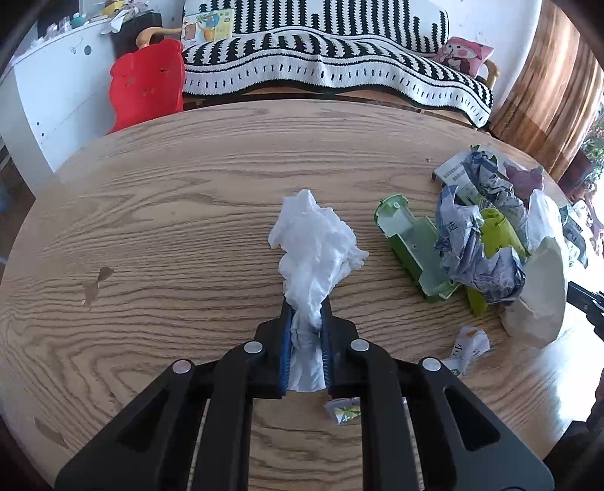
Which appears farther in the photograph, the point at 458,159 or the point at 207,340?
the point at 458,159

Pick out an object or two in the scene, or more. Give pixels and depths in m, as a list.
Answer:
- crumpled white tissue (315, 242): 0.129 m
- round wooden table (170, 212): 0.176 m
- striped sofa (321, 57): 0.623 m

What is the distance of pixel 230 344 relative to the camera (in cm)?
12.4

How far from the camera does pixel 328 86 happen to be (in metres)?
0.706

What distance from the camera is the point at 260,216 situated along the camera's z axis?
6.97 inches

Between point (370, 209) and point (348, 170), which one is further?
point (348, 170)

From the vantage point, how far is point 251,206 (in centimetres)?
18.3

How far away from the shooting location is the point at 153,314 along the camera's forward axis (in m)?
0.128

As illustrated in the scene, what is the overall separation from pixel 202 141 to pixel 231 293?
7.66 inches

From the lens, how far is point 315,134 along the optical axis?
0.821 ft

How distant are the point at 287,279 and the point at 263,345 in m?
0.049

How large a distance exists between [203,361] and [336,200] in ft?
0.513

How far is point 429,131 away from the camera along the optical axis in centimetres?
29.3

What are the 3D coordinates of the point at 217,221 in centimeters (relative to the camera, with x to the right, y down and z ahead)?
(-6.7, -1.9, 17.2)

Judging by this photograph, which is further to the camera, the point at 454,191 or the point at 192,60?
the point at 192,60

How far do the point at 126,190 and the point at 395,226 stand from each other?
258 mm

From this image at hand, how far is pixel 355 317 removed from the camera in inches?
5.41

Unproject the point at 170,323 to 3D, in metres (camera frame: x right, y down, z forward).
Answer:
(-0.085, 0.050, 0.126)
